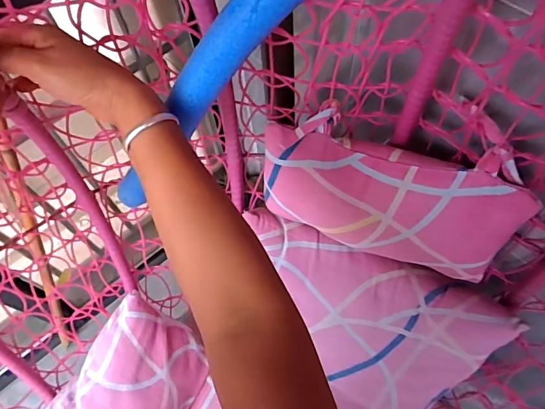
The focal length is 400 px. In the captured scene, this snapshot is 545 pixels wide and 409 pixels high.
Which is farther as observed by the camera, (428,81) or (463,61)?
(428,81)

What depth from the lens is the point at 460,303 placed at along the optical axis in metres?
0.58

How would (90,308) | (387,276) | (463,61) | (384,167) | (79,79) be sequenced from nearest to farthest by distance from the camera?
(79,79) → (463,61) → (384,167) → (387,276) → (90,308)

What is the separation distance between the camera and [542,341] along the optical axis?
54.9 cm

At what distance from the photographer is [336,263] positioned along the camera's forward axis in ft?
2.10

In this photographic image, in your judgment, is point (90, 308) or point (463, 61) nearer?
point (463, 61)

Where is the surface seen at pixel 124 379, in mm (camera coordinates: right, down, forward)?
(-240, 284, 650)

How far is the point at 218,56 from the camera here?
31.3cm

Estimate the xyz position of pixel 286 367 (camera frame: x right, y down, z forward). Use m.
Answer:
(0.009, 0.105, 0.260)

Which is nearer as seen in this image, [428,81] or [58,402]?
[428,81]

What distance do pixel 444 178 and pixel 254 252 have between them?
10.30 inches

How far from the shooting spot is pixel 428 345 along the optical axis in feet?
1.98

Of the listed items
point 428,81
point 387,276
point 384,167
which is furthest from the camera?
point 387,276

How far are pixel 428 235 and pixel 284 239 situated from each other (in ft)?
0.75

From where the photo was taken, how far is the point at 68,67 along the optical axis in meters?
0.30

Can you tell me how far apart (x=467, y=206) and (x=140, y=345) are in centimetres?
54.2

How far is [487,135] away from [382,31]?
0.16m

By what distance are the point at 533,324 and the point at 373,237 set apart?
0.25 m

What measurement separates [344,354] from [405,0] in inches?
21.04

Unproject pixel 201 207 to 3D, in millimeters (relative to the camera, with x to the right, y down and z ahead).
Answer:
(-56, 2, 314)

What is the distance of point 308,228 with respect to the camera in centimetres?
64.1

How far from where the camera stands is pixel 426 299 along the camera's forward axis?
0.59 meters

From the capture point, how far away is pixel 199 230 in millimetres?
309
